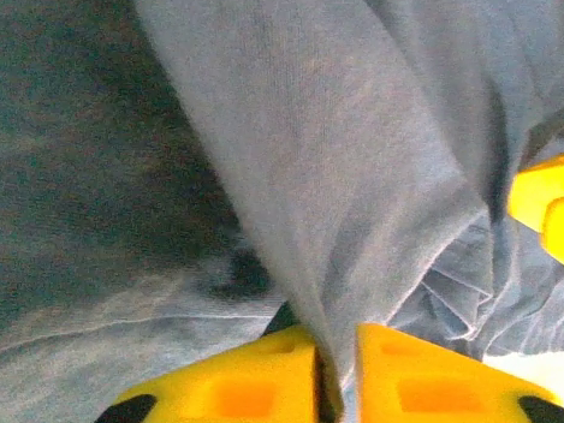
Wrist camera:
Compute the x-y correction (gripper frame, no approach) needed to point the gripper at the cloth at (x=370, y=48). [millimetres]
9 millimetres to the right, 48 millimetres up
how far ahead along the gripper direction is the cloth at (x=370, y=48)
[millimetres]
56 millimetres
